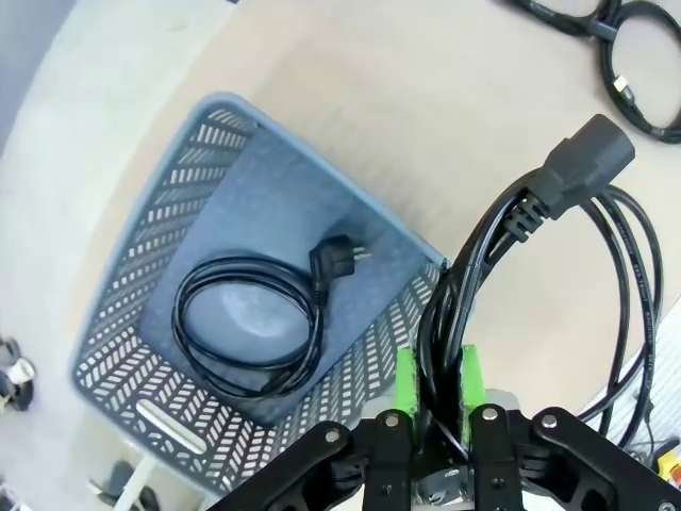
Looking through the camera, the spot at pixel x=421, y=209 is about 35 cm away.
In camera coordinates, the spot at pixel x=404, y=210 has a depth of 35 cm.
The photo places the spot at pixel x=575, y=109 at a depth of 31 cm.
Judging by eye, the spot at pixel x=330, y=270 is 33 cm from the camera.
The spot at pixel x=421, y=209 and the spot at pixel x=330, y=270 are 10 cm apart.
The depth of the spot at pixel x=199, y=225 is 36 cm.
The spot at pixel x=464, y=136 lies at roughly 33 cm from the camera.
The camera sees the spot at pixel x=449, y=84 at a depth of 32 cm.
